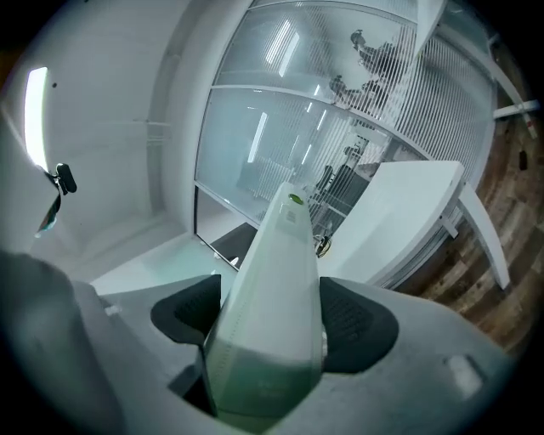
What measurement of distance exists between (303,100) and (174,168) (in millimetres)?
1711

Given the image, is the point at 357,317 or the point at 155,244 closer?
the point at 357,317

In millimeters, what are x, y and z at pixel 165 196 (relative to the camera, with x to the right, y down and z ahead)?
(-1841, -338, 1819)

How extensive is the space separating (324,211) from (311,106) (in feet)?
2.29

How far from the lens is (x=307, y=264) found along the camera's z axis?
0.312ft

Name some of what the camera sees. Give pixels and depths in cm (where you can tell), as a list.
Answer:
- table (409,212)
- board (276,289): 7.3 cm

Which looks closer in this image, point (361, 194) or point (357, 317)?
point (357, 317)

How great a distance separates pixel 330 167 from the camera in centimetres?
75.3

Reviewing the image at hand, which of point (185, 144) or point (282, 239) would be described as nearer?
point (282, 239)

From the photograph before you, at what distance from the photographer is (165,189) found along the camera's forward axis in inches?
67.84

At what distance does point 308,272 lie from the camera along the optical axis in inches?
3.57

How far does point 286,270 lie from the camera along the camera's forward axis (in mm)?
86

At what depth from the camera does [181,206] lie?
167.3 cm

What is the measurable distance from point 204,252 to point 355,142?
7.541 ft

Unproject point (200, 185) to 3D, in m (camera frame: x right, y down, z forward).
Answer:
(-0.830, -0.353, 1.339)

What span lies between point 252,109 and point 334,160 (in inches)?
27.64

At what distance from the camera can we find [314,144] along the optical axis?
0.73m

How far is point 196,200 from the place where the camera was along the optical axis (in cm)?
153.5
